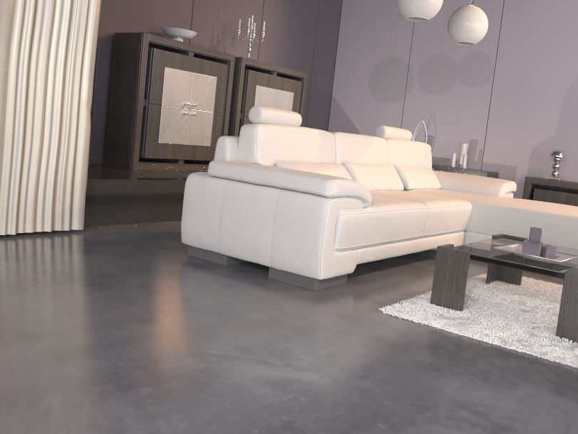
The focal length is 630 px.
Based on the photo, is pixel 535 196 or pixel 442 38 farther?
pixel 442 38

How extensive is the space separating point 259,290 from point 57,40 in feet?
5.99

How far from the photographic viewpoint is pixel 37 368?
68.9 inches

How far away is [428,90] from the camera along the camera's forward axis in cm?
702

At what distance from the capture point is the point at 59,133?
355cm

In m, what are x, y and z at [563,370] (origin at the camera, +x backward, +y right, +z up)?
(-2.21, 0.96, -0.53)

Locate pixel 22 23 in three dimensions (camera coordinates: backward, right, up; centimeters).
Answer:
(-326, -140, 101)

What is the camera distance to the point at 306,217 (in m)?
2.92

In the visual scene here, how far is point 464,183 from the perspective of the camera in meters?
4.99

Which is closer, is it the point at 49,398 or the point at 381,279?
the point at 49,398

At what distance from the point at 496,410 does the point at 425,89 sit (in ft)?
18.6

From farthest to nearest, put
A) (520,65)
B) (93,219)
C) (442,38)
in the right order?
(442,38) > (520,65) > (93,219)

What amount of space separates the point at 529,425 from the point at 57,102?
2.89 meters

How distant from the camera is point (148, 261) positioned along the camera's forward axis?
10.5 feet

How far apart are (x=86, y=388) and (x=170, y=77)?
12.5 feet

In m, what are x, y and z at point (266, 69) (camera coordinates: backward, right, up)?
(-6.10, -0.22, 1.44)

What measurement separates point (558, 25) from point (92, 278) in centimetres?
537

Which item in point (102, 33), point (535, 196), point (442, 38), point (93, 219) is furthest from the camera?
point (442, 38)

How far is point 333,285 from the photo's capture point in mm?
3080

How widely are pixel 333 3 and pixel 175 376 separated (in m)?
6.50

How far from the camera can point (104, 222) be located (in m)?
4.09

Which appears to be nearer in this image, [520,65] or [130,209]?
[130,209]

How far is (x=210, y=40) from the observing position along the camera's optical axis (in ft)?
19.6
